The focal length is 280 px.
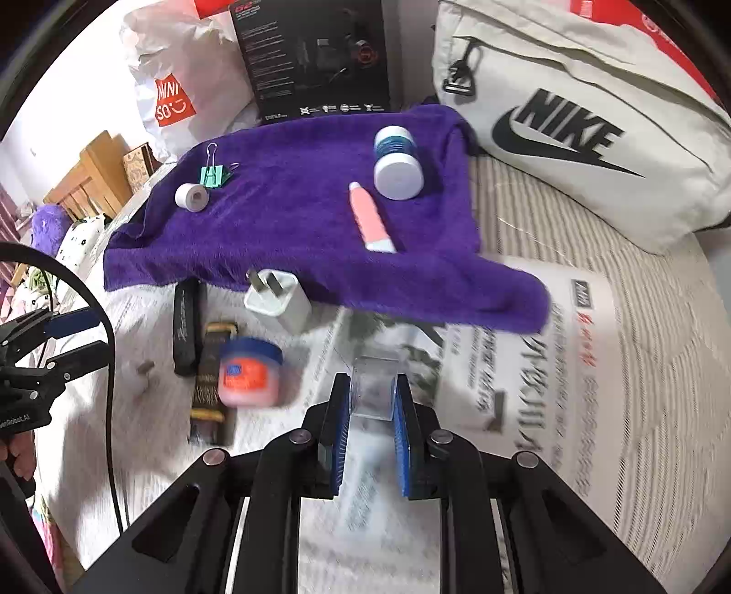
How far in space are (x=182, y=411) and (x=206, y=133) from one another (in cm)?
40.9

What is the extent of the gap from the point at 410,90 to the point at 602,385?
0.455m

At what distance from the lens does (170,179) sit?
0.250 meters

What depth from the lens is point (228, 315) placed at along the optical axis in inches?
6.84

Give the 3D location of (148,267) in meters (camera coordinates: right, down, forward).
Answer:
(-0.186, -0.037, 0.178)

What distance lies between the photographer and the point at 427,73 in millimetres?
306

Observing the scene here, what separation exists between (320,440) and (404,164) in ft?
0.590

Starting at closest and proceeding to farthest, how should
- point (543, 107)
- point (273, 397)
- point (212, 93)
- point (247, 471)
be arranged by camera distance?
point (247, 471) < point (273, 397) < point (543, 107) < point (212, 93)

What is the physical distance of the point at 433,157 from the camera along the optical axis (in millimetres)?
229

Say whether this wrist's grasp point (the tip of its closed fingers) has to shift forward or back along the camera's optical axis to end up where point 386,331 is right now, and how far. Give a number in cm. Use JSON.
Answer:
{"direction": "forward", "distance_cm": 2.7}

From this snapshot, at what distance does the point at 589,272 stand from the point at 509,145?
14.2 cm

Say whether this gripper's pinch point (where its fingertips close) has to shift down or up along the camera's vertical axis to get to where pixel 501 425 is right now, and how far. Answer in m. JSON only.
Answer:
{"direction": "down", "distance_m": 0.020}

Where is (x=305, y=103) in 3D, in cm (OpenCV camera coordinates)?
(-9.6, -30.0, 31.8)

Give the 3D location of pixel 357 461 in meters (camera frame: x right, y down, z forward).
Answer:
(-0.007, 0.071, 0.120)

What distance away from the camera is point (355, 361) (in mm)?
137

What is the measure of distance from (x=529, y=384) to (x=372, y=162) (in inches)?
8.94

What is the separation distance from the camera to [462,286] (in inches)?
5.16

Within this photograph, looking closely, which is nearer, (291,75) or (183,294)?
(183,294)

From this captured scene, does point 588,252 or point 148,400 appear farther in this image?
point 588,252

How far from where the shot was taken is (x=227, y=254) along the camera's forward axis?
0.151m

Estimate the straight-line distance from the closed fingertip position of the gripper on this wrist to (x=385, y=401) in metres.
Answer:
0.011

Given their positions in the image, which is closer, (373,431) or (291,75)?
(373,431)

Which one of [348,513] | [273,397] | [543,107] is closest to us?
[348,513]

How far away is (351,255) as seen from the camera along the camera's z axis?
136 millimetres

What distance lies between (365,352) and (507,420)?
0.274 ft

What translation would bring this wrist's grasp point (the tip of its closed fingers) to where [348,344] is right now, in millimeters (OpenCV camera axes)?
(-14, -18, 25)

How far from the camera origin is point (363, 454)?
0.400 ft
